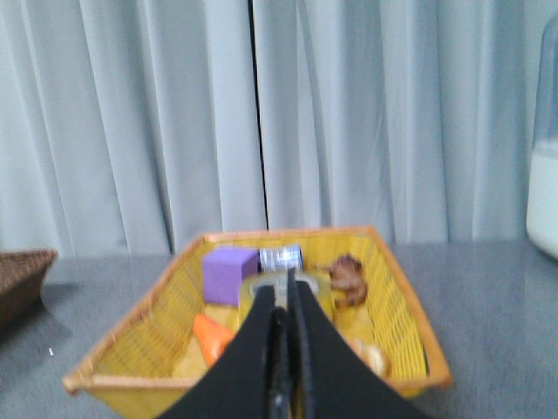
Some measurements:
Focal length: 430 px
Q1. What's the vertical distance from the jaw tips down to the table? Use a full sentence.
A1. To bring its tips level with the table, the hand must descend 20.9 centimetres.

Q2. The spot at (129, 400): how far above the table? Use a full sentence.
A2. Relative to the table, the height of the spot at (129, 400) is 5.6 centimetres.

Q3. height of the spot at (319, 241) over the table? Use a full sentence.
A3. The spot at (319, 241) is 5.7 centimetres above the table.

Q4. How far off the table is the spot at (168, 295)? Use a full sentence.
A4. The spot at (168, 295) is 5.1 centimetres above the table.

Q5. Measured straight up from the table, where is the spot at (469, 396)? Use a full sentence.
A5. Measured up from the table, the spot at (469, 396) is at 0.0 centimetres.

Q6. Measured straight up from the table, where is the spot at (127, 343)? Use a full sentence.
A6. The spot at (127, 343) is 5.9 centimetres above the table.

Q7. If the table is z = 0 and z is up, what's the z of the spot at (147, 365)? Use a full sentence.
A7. Relative to the table, the height of the spot at (147, 365) is 3.4 centimetres.

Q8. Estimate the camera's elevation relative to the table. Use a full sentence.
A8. The camera is 26.4 centimetres above the table.

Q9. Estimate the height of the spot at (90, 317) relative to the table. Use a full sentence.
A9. The spot at (90, 317) is 0.0 centimetres above the table.

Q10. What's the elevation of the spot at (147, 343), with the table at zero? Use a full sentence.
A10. Relative to the table, the height of the spot at (147, 343) is 4.4 centimetres.

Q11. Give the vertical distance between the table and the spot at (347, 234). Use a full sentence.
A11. Relative to the table, the height of the spot at (347, 234) is 6.4 centimetres.

